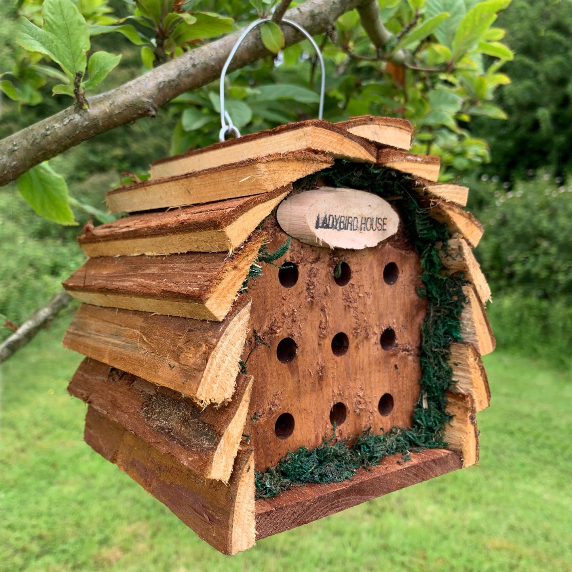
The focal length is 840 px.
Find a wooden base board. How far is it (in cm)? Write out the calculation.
Pixel: (350, 490)
Endpoints: (257, 521), (458, 456)
Span in the image = sqrt((458 - 257)^2 + (521 - 456)^2) = 211 px
True span: about 7.8 cm
Depth = focal length * true span / span in the image = 840 * 7.8 / 211 = 31.1 cm
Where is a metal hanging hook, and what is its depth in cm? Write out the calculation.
Pixel: (227, 62)
Endpoints: (218, 132), (311, 36)
Span in the image = sqrt((311 - 218)^2 + (132 - 36)^2) = 134 px
True span: about 5.4 cm
Depth = focal length * true span / span in the image = 840 * 5.4 / 134 = 33.9 cm
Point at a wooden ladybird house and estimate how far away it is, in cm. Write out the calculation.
Pixel: (283, 326)
Endpoints: (101, 453), (465, 202)
Span in the image = sqrt((465 - 101)^2 + (453 - 202)^2) = 442 px
True span: about 16.8 cm
Depth = focal length * true span / span in the image = 840 * 16.8 / 442 = 31.9 cm
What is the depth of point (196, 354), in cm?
26.8
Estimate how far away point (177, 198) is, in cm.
32.3
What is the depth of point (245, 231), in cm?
27.5
